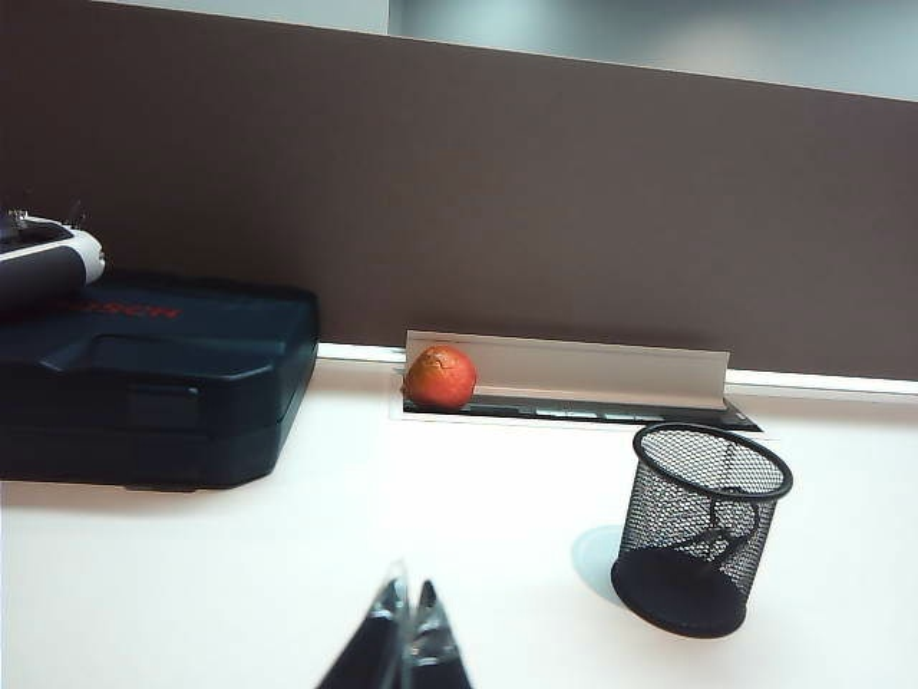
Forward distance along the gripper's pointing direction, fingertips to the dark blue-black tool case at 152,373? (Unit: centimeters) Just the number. 31.0
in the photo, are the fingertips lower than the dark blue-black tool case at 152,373 yes
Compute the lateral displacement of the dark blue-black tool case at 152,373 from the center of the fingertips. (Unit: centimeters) left 20.8
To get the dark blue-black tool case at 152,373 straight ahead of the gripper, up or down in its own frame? down
